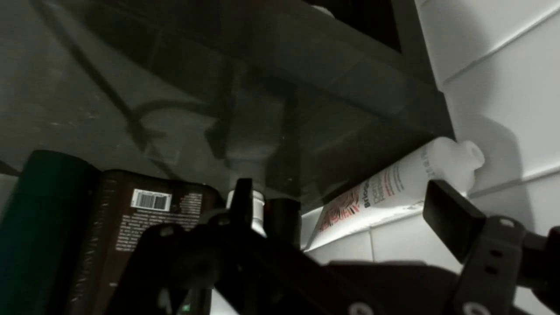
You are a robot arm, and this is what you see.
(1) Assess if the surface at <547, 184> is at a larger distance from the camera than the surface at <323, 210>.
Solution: No.
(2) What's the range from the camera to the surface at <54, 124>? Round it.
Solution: 0.17 m.
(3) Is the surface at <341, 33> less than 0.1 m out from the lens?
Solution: No.
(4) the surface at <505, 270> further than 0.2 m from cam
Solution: No.
